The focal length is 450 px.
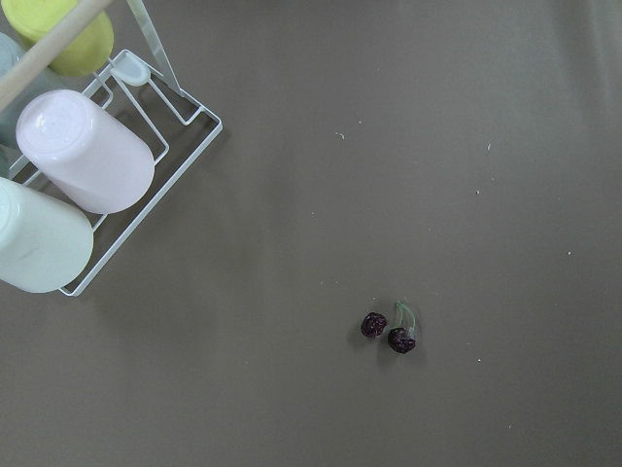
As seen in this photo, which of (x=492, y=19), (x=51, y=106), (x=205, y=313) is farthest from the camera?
(x=492, y=19)

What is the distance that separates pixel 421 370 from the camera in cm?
45.1

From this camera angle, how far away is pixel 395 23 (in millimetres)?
520

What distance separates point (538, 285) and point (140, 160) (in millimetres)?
410

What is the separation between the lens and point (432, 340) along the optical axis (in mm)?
457

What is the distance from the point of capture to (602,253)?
490 mm

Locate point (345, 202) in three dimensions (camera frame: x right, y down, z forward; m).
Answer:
(0.036, -0.035, 0.476)

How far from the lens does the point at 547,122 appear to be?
513mm

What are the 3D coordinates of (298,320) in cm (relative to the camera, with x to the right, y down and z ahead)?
(-1.3, 8.4, 45.0)

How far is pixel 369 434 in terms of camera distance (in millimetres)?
436

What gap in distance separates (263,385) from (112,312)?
0.162 meters

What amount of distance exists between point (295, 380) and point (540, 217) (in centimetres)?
31.4

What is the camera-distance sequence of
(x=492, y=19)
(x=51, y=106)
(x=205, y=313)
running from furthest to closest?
(x=492, y=19) > (x=205, y=313) > (x=51, y=106)

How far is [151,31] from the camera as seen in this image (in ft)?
1.238

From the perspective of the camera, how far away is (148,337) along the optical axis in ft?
1.426

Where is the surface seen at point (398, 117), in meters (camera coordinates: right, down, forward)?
(0.096, -0.131, 0.499)

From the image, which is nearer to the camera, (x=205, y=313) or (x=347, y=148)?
(x=205, y=313)

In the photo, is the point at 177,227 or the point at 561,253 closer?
the point at 177,227

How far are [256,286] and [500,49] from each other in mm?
390

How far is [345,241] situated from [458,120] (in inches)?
7.46

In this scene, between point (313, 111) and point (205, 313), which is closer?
point (205, 313)

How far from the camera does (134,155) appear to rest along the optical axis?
1.166 ft

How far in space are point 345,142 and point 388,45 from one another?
12.9 centimetres
